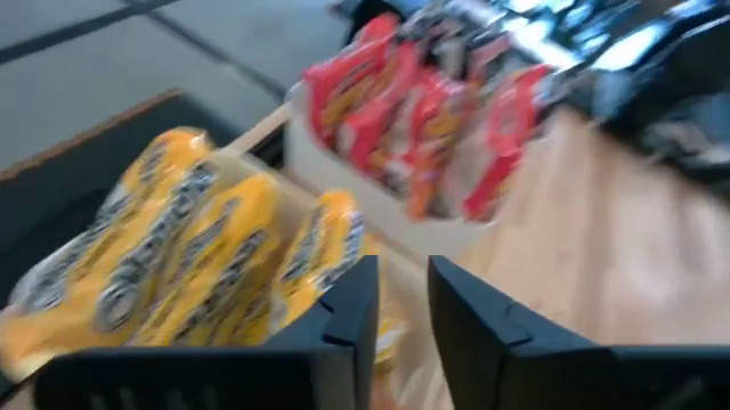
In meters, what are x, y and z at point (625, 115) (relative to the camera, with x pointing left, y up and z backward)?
(-0.423, 0.153, -0.601)

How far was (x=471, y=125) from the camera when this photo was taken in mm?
274

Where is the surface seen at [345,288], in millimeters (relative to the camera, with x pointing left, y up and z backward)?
(5, -18, -81)

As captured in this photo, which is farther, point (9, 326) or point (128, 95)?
point (128, 95)

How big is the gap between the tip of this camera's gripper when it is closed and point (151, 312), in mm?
114

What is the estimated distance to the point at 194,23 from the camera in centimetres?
181.8

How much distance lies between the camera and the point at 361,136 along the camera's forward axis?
274 millimetres

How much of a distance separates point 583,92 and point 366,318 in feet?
2.459

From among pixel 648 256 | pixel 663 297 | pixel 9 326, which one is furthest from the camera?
pixel 648 256

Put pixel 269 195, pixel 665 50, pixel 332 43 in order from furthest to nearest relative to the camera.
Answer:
pixel 332 43 → pixel 665 50 → pixel 269 195

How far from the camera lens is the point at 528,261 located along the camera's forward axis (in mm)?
394

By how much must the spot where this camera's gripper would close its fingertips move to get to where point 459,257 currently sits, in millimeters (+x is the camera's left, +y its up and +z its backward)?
(-79, -30, -255)

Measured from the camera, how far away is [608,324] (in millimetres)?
378

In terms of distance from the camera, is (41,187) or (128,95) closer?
(41,187)

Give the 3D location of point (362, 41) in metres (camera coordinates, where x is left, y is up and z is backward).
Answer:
(0.006, 0.155, -0.342)

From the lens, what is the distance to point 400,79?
32.1 cm

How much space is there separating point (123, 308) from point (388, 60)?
284mm

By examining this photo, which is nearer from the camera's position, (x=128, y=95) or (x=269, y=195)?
(x=269, y=195)

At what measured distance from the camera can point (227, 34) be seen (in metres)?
1.844

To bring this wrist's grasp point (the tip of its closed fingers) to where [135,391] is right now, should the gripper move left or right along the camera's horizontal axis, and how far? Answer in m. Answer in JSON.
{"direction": "left", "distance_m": 0.033}

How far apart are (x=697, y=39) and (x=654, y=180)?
210 millimetres

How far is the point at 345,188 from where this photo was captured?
32.1 cm

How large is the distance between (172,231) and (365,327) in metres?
0.143

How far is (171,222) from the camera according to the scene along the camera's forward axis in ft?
0.579

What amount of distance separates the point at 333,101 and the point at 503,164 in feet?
0.449

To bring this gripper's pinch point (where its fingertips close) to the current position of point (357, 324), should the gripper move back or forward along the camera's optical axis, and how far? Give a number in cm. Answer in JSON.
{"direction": "back", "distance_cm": 4.5}

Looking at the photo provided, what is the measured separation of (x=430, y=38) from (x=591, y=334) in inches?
13.46
